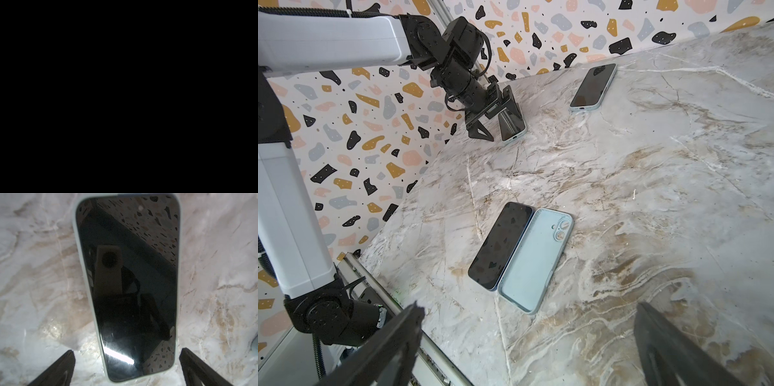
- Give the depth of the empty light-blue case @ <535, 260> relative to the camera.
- 33.6 cm from the camera.
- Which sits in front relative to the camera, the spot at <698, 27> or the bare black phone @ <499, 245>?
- Looks like the bare black phone @ <499, 245>.
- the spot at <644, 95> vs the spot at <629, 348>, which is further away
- My answer is the spot at <644, 95>.
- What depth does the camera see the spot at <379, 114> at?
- 66.9 cm from the camera.
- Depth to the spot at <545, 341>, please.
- The camera is 27.1 cm from the spot at <545, 341>.
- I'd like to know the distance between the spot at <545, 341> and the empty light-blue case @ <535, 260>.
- The distance is about 10.0 cm.
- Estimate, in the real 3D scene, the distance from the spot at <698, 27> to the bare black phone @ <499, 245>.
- I'd say 61.8 cm.
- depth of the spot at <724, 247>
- 23.1 cm or so.
